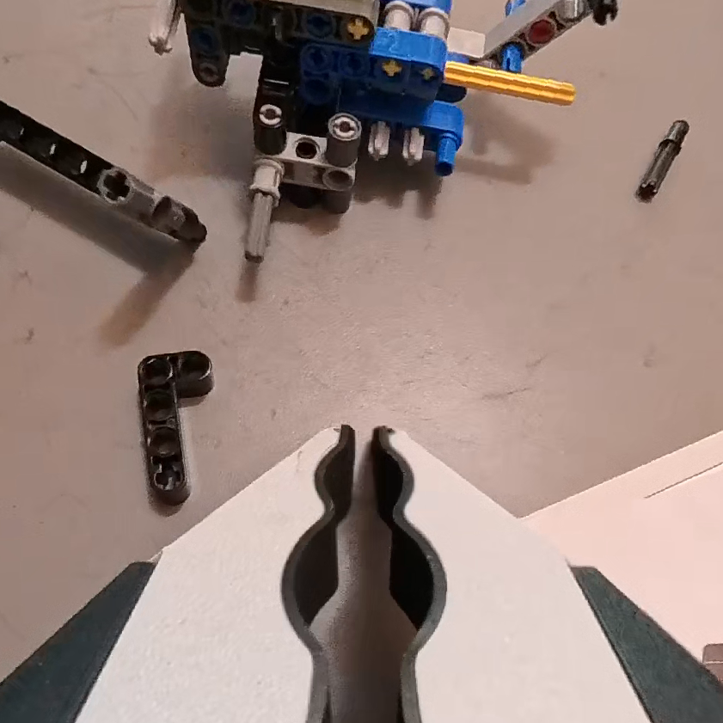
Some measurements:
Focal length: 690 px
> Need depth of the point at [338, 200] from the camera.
0.178 meters
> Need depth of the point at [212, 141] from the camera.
0.187 meters
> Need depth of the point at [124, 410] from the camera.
0.152 meters
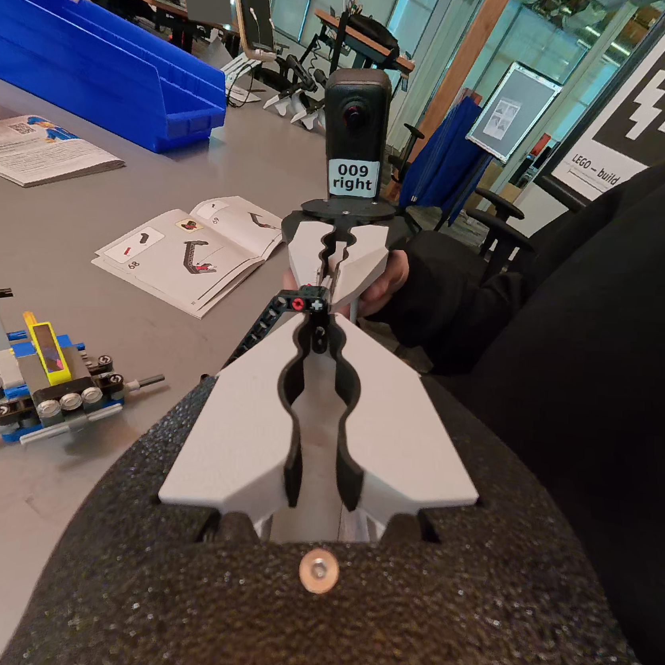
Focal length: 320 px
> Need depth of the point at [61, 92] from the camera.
0.441 meters
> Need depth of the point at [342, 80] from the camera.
0.222 meters
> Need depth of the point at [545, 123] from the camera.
4.123 meters
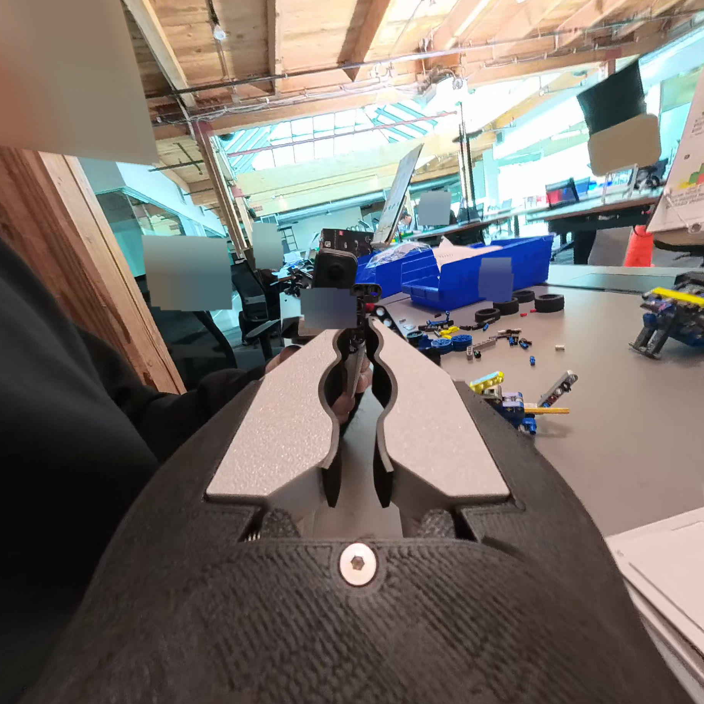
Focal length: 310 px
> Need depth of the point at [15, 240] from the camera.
0.617 meters
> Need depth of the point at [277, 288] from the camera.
3.404 meters
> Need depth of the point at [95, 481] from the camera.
0.198 meters
